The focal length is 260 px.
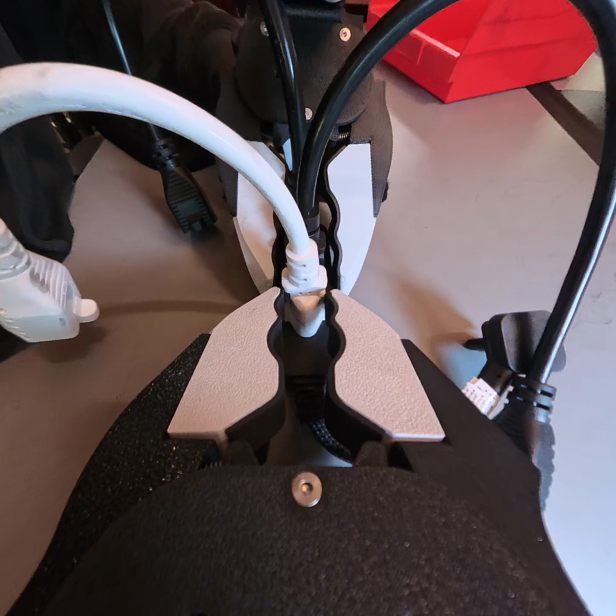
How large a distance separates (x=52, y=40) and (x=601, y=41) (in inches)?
15.73

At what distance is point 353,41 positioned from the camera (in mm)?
133

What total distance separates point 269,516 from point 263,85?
6.90 inches

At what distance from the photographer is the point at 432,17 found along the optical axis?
1.406ft

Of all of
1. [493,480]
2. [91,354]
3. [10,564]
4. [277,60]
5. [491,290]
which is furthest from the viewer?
[491,290]

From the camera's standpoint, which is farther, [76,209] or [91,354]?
[76,209]

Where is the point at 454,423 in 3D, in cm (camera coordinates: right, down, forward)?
(3.7, 2.9, 6.5)

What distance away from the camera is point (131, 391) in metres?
0.16

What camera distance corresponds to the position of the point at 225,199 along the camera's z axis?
246 millimetres

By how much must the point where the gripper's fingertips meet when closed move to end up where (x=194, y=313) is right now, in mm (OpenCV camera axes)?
(-81, 12, 41)

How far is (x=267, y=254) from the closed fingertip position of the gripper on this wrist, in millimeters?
34

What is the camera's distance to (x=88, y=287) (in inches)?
7.57

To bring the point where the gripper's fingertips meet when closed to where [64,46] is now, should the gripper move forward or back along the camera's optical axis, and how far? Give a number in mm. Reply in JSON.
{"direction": "forward", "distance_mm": 97}

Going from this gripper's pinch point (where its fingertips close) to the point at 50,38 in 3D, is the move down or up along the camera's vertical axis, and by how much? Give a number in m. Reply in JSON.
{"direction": "up", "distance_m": 0.240}

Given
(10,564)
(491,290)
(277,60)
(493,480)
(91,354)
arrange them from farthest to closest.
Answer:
(491,290)
(91,354)
(10,564)
(277,60)
(493,480)

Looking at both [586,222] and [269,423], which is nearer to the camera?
[269,423]

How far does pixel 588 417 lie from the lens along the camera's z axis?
15.9 centimetres

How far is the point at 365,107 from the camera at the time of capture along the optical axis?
0.456ft

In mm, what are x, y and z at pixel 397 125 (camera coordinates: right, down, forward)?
(112, -228, 324)

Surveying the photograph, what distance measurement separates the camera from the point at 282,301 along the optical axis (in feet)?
0.40

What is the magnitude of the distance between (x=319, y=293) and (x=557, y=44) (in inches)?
20.46

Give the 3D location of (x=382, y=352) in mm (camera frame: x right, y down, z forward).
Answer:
(25, 15, 87)

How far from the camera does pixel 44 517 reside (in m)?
0.13

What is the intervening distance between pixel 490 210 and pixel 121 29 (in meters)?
0.37

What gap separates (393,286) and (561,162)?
0.932 feet

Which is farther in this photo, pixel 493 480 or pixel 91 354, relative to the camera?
pixel 91 354

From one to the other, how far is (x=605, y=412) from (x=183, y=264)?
1.000 feet
